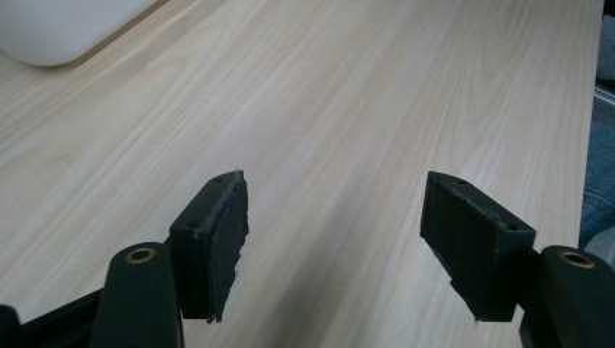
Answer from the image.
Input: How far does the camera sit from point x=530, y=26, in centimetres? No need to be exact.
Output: ~24 centimetres.
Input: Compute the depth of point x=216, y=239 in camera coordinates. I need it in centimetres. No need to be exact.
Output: ~7 centimetres.
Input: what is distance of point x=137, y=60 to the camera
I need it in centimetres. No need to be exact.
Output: ~18 centimetres.
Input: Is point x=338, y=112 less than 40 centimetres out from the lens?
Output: Yes.
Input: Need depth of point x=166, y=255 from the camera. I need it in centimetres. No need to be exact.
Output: ~7 centimetres.
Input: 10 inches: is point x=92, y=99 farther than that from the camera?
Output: No.
